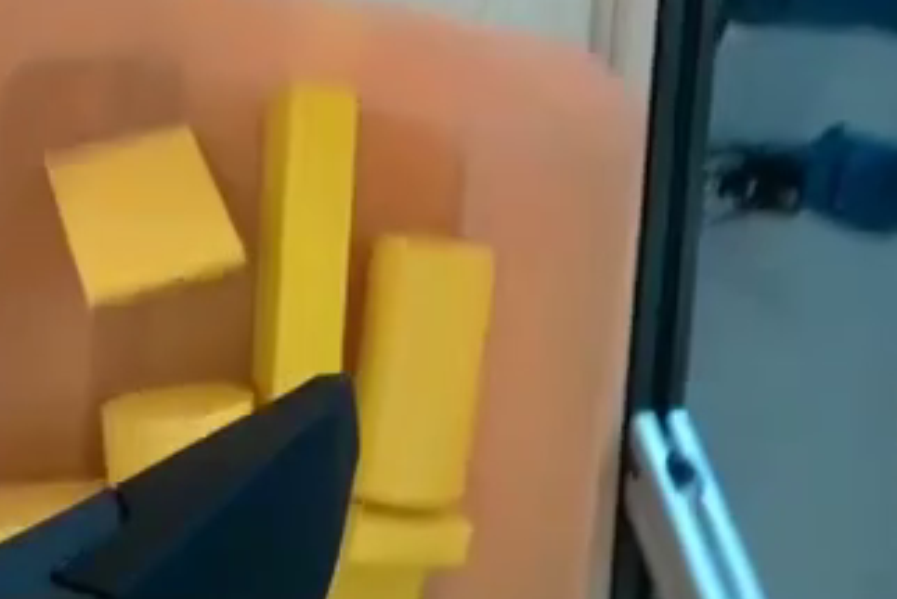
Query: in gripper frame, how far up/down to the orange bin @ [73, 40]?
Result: up by 33 mm
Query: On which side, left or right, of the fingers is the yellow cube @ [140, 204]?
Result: left
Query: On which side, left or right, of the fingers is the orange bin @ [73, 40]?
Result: left
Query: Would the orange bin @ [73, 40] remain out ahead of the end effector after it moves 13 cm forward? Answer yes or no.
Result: no
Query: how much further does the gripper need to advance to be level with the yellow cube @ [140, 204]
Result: around 75 mm
